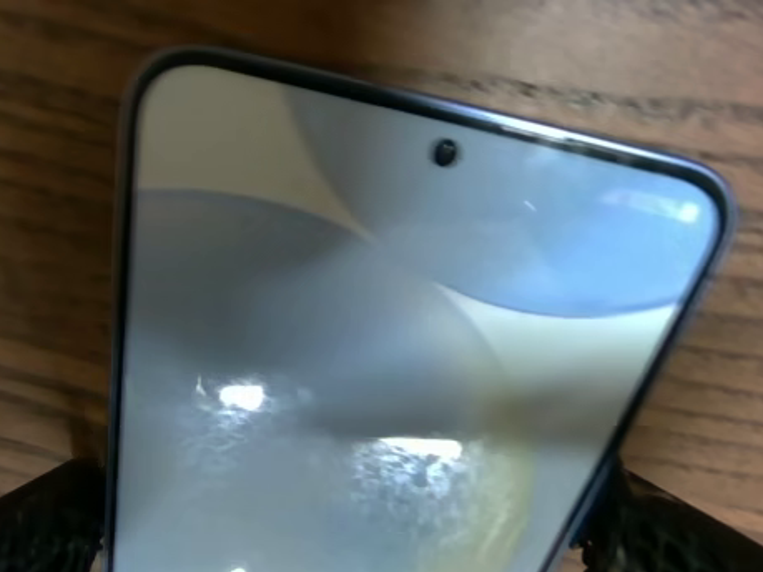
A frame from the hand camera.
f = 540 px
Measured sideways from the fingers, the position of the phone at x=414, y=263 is 0.4 inches to the right.
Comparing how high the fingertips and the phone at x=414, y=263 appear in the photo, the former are lower.
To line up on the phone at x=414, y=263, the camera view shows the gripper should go up.
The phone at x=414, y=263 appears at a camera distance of 2.8 inches.
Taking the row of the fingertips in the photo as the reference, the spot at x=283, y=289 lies above it.
